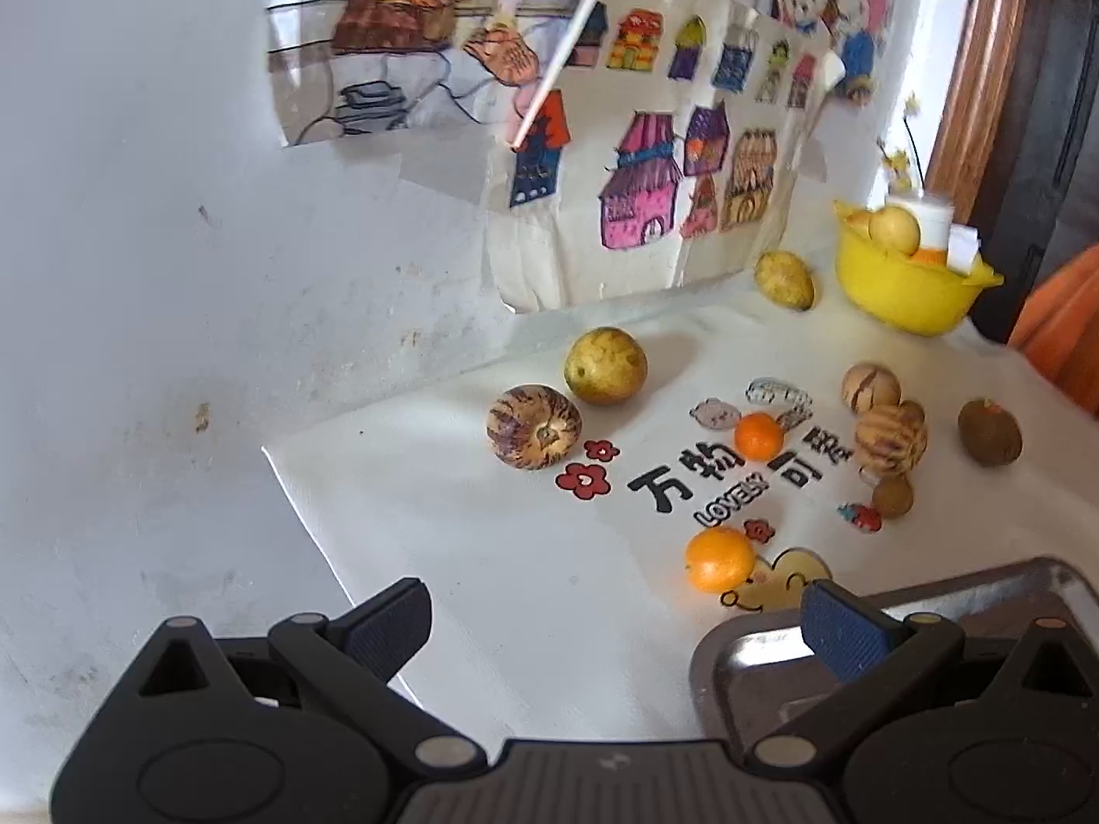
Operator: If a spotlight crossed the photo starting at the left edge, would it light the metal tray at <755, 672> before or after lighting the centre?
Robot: after
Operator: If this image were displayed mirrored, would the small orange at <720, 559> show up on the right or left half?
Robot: left
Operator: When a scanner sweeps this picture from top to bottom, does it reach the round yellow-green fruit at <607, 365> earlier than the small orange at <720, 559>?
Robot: yes
